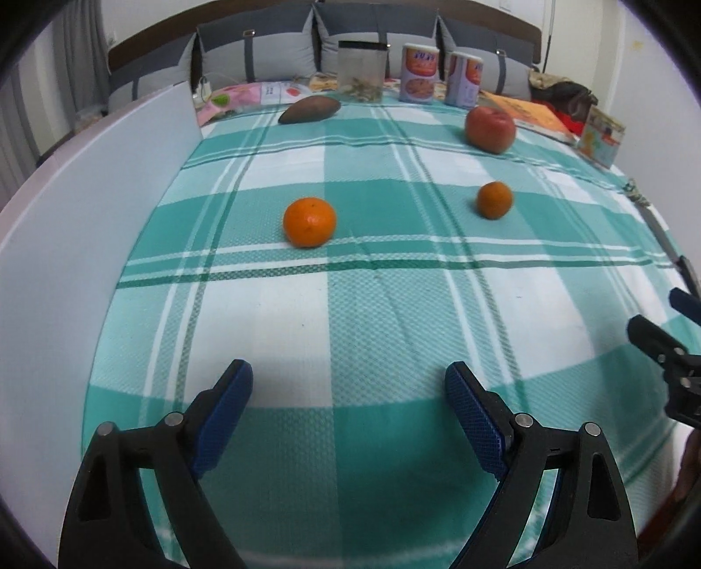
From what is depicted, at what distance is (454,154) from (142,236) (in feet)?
1.069

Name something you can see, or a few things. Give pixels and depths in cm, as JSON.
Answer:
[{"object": "apple", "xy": [490, 129], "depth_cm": 24.5}, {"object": "green plaid cloth", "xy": [394, 315], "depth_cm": 13.9}, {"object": "sweet potato", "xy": [310, 109], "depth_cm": 29.9}]

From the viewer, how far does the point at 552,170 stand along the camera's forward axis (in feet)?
0.882

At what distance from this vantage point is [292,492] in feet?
0.286

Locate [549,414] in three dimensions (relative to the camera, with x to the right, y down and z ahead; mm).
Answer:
(105, 65, 100)

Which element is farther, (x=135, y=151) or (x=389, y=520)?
(x=135, y=151)

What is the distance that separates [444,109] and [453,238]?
0.370 metres

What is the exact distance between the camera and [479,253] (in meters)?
0.166

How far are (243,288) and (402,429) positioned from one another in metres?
0.114

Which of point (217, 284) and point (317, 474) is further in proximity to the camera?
point (217, 284)

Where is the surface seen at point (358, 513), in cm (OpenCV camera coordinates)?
(0.5, 9.1, 8.2)

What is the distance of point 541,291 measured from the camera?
0.482ft

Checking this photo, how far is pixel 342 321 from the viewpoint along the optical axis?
137 mm

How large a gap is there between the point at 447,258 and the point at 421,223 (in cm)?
3.5

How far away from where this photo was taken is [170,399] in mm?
108

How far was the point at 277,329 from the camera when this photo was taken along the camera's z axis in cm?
13.4

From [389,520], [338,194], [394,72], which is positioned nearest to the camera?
[389,520]

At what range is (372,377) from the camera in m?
0.119
